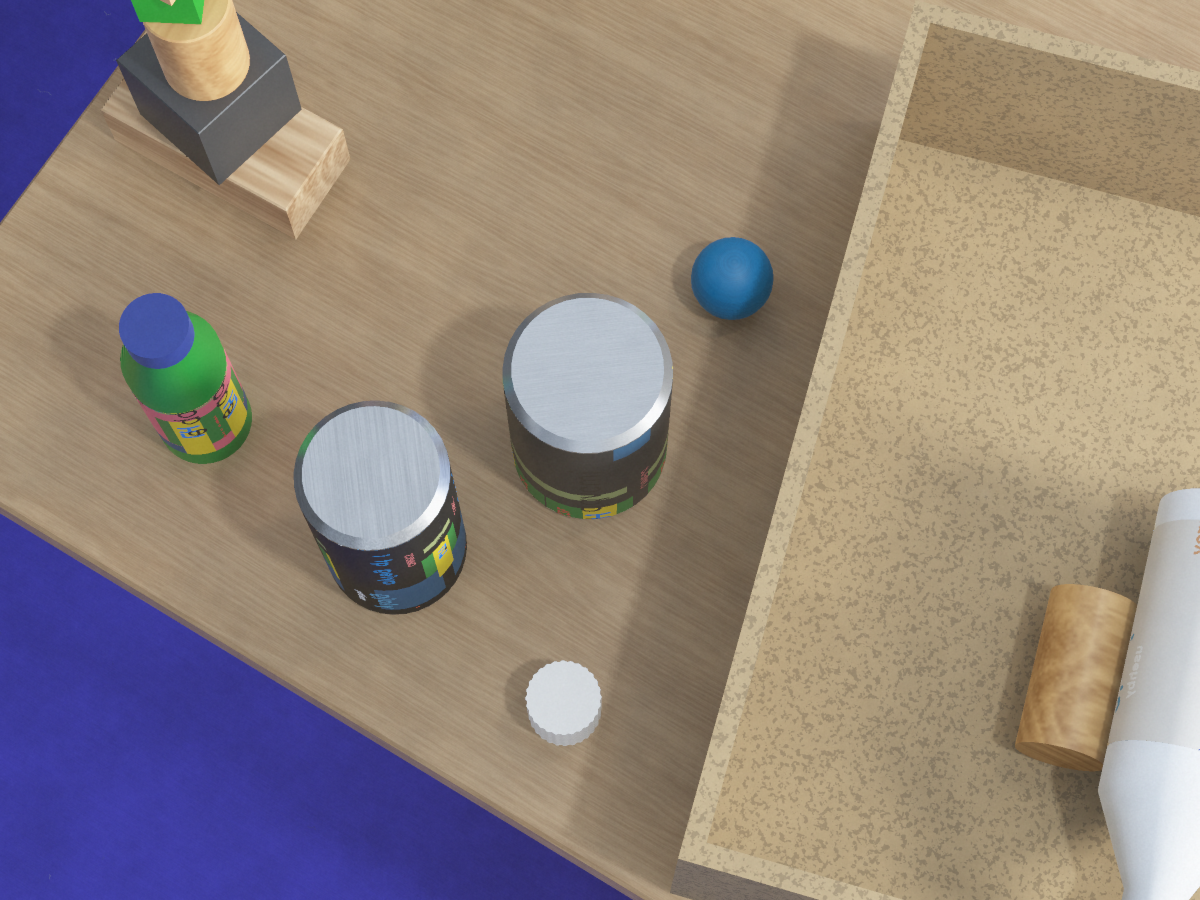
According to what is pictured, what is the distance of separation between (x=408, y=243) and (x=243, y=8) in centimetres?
15.8

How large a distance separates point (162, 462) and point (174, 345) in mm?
128

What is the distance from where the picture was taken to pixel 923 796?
97.9cm

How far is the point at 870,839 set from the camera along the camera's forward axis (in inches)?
38.32

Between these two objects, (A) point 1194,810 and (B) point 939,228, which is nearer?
(A) point 1194,810

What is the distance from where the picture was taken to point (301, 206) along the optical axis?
1051mm

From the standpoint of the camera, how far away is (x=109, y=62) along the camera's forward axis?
1.96m

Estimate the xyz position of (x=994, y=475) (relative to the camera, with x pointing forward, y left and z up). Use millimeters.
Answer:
(1026, -188, -12)

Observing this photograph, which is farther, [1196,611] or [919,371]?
[919,371]

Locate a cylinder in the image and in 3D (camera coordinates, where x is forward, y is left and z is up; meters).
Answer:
(202,52), at (0.949, 0.175, 0.175)

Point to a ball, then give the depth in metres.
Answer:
[732, 278], 1.020 metres

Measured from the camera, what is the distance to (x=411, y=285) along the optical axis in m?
1.06

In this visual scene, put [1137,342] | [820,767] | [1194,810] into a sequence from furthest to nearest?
[1137,342] → [820,767] → [1194,810]

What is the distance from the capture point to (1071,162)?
1053mm

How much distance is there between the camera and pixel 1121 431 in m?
1.03

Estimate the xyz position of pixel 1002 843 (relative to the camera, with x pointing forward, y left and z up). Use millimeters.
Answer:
(973, -182, -178)

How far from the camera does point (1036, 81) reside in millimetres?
992

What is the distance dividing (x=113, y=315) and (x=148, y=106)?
106 mm

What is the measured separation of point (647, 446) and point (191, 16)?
27.2cm
